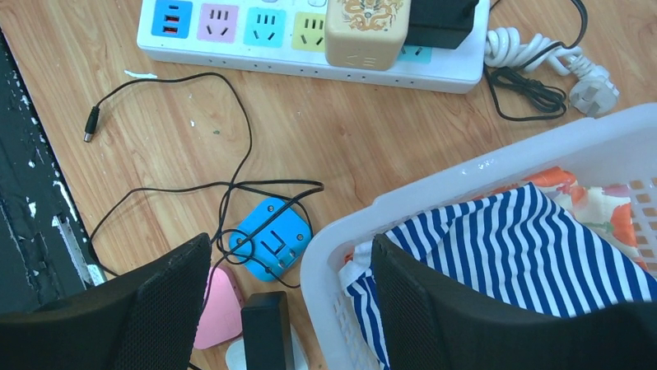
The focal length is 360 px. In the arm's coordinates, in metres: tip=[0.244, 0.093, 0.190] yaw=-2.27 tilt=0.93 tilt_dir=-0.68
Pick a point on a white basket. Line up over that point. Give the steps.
White basket: pixel (604, 148)
Going straight down, the gripper lands at: (302, 230)
Offset right in the image ≈ 0.198 m
Offset up in the image ≈ 0.055 m
Image right, in the arm's axes = (cos(yaw), sin(yaw)) = (cos(-2.27), sin(-2.27)) = (-0.644, -0.765)
Image up, in the arm's axes = (-sin(yaw), cos(yaw)) = (0.765, -0.644)
Move = offset right * image right + offset up * image up = 0.198 * (-0.644, -0.765) + 0.055 * (0.765, -0.644) = (-0.085, -0.187) m
Target = tip + move = (0.244, 0.093) + (-0.085, -0.187) = (0.159, -0.094) m
Length of the move = sqrt((-0.085)^2 + (-0.187)^2) = 0.205 m
Lined up before moving (within 0.02 m)? 0.205 >= 0.02, so no
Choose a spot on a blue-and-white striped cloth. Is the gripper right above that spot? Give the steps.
Blue-and-white striped cloth: pixel (505, 242)
Going straight down, the gripper lands at: (302, 230)
Offset right in the image ≈ 0.148 m
Offset up in the image ≈ -0.007 m
Image right, in the arm's axes = (cos(yaw), sin(yaw)) = (cos(-2.27), sin(-2.27)) = (-0.644, -0.765)
Image up, in the arm's axes = (-sin(yaw), cos(yaw)) = (0.765, -0.644)
Move = offset right * image right + offset up * image up = 0.148 * (-0.644, -0.765) + (-0.007) * (0.765, -0.644) = (-0.101, -0.109) m
Target = tip + move = (0.244, 0.093) + (-0.101, -0.109) = (0.143, -0.016) m
Length of the move = sqrt((-0.101)^2 + (-0.109)^2) = 0.149 m
Lined up (within 0.02 m)? 0.149 >= 0.02, so no
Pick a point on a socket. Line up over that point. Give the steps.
Socket: pixel (219, 16)
Going straight down, the gripper lands at: (302, 230)
Offset right in the image ≈ -0.073 m
Offset up in the image ≈ 0.187 m
Image right, in the arm's axes = (cos(yaw), sin(yaw)) = (cos(-2.27), sin(-2.27)) = (-0.644, -0.765)
Image up, in the arm's axes = (-sin(yaw), cos(yaw)) = (0.765, -0.644)
Move = offset right * image right + offset up * image up = -0.073 * (-0.644, -0.765) + 0.187 * (0.765, -0.644) = (0.190, -0.065) m
Target = tip + move = (0.244, 0.093) + (0.190, -0.065) = (0.434, 0.028) m
Length of the move = sqrt(0.190^2 + (-0.065)^2) = 0.201 m
Lined up before moving (within 0.02 m)? 0.201 >= 0.02, so no
